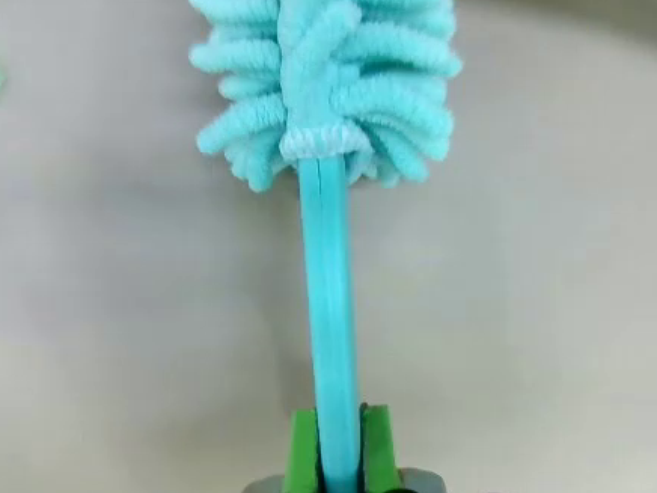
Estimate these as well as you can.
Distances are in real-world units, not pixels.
est. distance the spot at pixel x=97, y=453 to the spot at pixel x=276, y=329 = 9 centimetres.
nearer the camera, the spot at pixel x=89, y=450 or the spot at pixel x=381, y=450 = The spot at pixel x=381, y=450.
estimated depth of the spot at pixel x=276, y=329 = 20 centimetres.
depth to the spot at pixel x=449, y=391 = 21 centimetres.
